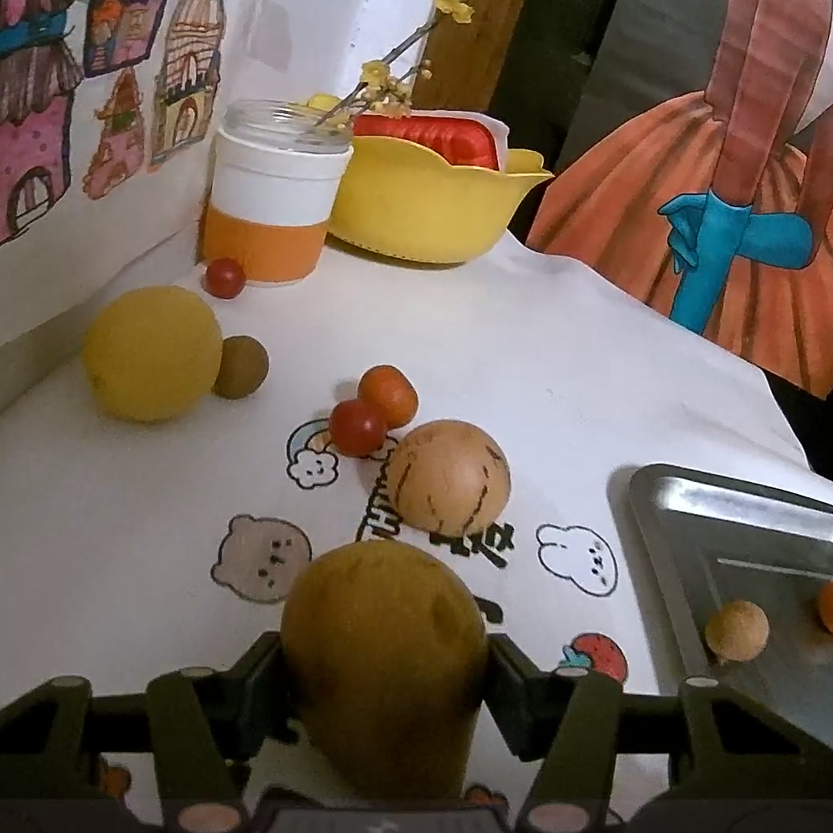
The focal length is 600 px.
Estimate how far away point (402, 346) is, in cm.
34.2
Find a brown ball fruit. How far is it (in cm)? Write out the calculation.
Pixel: (447, 471)
Edges: (388, 478), (509, 478)
Apparent span = 509 - 388 = 121 px
Physical span ≈ 4.6 cm
Depth = focal length · physical span / apparent span = 600 · 4.6 / 121 = 22.8 cm
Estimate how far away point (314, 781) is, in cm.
15.3
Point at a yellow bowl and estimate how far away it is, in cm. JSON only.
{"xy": [402, 203], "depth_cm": 37.4}
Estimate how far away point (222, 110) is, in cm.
29.6
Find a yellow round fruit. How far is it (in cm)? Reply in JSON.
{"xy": [153, 349], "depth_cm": 21.2}
